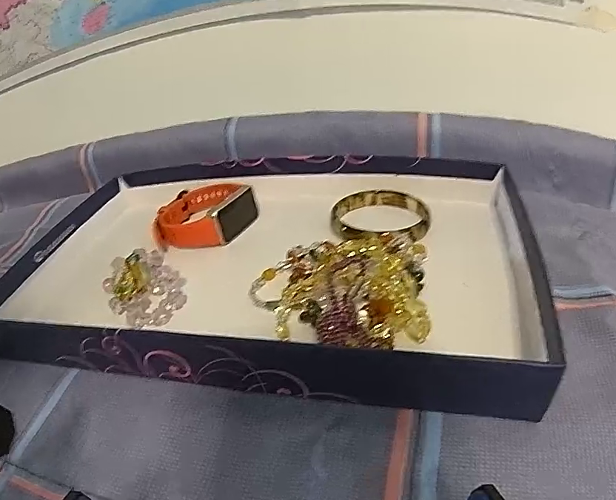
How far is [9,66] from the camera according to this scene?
0.423 meters

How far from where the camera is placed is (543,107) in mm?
335

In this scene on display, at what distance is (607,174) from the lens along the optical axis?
318mm

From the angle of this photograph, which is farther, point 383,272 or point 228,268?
point 228,268

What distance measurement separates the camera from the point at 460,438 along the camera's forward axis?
0.489ft

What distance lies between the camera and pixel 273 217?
305 millimetres

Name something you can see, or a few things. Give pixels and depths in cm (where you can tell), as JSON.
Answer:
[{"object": "green charm", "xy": [139, 284], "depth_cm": 24.1}, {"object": "orange watch", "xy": [206, 220], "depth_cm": 27.2}, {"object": "dark blue tray", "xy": [276, 367], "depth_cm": 16.5}, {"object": "gold bangle", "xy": [380, 214]}]

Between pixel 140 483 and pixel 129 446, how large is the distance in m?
0.020

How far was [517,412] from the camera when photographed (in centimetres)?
14.9

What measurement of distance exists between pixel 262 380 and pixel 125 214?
0.765ft

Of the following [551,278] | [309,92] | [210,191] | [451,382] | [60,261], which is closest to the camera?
[451,382]

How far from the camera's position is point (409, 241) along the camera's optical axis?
0.781 feet

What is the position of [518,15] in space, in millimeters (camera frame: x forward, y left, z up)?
(305, -167, 201)

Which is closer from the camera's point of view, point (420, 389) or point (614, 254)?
point (420, 389)

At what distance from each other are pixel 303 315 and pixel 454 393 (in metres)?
0.082

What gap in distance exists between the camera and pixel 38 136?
0.466 meters

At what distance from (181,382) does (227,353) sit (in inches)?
1.46

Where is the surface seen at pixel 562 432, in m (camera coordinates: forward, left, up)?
(0.144, -0.099, -0.063)
